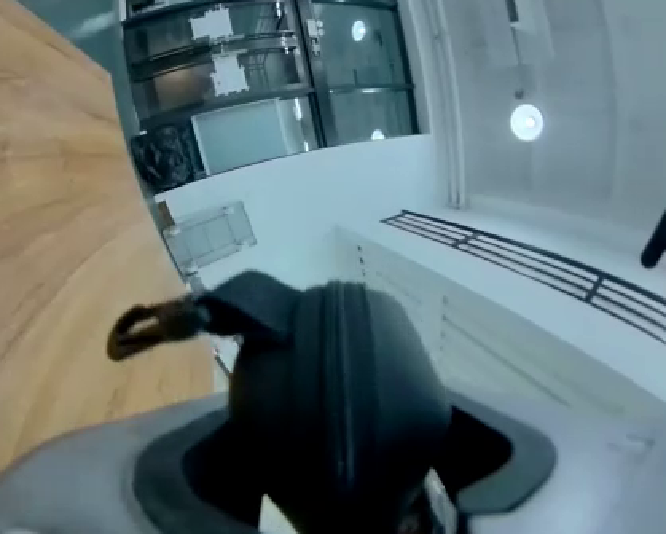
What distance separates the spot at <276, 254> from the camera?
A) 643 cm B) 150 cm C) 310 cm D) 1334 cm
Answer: C)
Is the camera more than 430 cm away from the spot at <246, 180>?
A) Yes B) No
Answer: B)
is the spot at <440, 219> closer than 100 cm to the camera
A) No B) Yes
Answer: A)
